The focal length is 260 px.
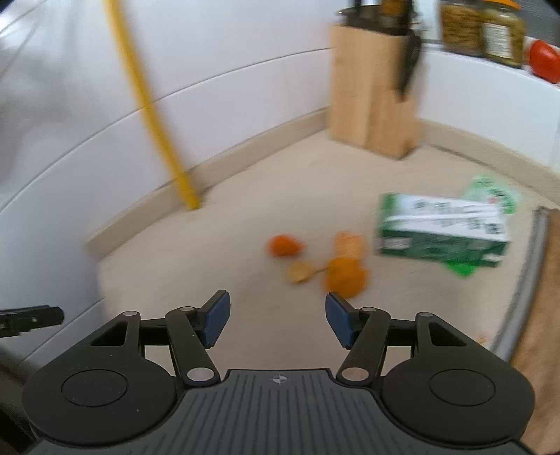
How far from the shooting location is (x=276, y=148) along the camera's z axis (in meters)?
0.492

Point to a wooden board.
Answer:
(539, 315)

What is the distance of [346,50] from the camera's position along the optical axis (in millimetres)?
326

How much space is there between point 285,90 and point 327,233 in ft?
1.120

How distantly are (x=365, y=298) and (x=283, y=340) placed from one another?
3.18 inches

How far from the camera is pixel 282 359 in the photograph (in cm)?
19.3

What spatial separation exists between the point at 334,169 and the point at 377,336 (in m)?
0.348

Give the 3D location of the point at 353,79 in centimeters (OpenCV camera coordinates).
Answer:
(12.1, -25.2, 35.5)

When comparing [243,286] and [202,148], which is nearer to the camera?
[243,286]

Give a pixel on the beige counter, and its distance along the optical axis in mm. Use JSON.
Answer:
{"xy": [244, 286], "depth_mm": 259}

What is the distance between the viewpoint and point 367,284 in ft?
0.748

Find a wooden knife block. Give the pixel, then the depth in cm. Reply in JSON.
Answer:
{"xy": [372, 87], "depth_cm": 33.9}

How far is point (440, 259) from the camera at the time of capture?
222 millimetres

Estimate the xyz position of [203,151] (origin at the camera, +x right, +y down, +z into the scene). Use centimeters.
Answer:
(-13.1, -14.7, 42.7)

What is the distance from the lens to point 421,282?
21.3cm

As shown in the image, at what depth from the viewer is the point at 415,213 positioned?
22.6 centimetres

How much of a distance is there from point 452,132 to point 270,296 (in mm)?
405

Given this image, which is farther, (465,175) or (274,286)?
(465,175)

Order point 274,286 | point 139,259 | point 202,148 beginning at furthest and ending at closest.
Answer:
point 202,148 > point 139,259 > point 274,286

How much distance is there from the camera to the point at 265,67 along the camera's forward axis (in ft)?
1.367

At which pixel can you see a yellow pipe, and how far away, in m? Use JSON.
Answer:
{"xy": [151, 104], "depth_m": 0.319}
